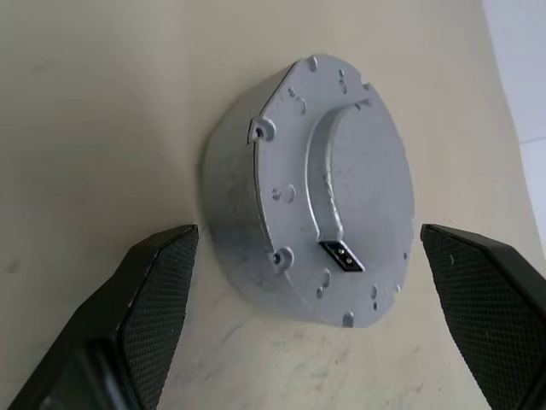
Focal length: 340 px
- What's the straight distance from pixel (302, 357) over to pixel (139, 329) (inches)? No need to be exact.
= 3
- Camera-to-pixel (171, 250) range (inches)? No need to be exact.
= 3
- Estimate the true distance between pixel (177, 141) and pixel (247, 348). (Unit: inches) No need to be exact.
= 3
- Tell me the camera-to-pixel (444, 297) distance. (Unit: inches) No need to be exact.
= 4
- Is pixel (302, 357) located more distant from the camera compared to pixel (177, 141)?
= Yes
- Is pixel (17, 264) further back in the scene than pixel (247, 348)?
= No
